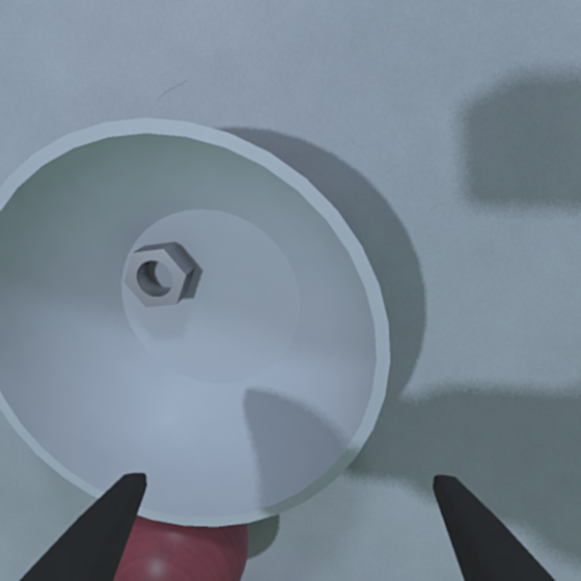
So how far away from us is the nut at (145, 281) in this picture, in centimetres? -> Roughly 15.5cm from the viewpoint.
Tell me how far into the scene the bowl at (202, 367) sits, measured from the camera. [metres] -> Around 0.166m.
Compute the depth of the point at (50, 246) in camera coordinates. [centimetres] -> 14.2cm, roughly.
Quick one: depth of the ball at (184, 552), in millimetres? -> Close to 148mm.
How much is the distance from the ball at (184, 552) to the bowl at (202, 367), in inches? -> Looks like 2.0in.
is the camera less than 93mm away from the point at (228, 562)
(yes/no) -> no
